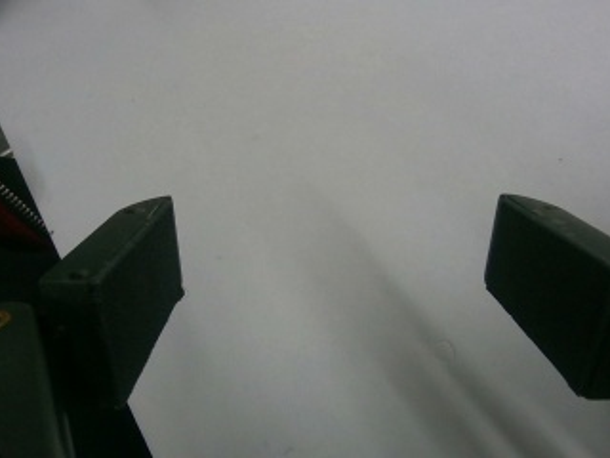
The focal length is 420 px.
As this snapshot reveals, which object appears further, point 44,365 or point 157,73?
point 157,73

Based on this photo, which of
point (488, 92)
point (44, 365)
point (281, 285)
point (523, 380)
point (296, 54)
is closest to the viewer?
point (44, 365)

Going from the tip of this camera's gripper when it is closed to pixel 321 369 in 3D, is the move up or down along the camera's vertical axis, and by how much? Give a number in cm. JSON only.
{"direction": "down", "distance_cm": 4.3}

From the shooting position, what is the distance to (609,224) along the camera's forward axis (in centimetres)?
14.7

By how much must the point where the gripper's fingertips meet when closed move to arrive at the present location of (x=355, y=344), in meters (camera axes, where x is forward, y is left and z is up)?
(0.034, -0.009, -0.034)

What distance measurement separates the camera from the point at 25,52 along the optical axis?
0.863 ft

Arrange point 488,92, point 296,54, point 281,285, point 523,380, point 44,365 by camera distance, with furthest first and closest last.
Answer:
point 296,54 > point 488,92 > point 281,285 > point 523,380 > point 44,365

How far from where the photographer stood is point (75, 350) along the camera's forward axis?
70 millimetres

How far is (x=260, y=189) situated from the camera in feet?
0.600

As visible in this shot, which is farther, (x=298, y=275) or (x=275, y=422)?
(x=298, y=275)

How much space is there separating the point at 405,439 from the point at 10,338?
0.371ft

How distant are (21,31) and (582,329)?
0.347 meters

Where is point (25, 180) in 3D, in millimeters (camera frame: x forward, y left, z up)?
(213, 144, 25)

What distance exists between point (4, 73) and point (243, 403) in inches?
10.05

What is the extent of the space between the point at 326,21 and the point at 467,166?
0.379 feet

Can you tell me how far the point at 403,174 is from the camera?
172 mm

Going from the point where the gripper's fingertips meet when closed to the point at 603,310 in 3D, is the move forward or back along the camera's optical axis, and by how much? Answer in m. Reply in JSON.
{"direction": "back", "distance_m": 0.041}

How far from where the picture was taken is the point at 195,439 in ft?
0.468

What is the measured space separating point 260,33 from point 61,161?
126 millimetres

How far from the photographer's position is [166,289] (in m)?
0.097

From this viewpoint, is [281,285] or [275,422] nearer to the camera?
[275,422]

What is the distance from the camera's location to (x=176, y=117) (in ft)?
0.694

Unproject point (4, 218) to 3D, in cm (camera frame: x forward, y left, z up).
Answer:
(19.4, 14.1, 0.5)

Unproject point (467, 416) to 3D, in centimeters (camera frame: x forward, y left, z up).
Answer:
(12.9, -5.1, -5.9)

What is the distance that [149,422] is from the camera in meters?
0.148

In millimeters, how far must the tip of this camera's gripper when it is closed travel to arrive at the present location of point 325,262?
50

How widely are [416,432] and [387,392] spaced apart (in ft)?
0.047
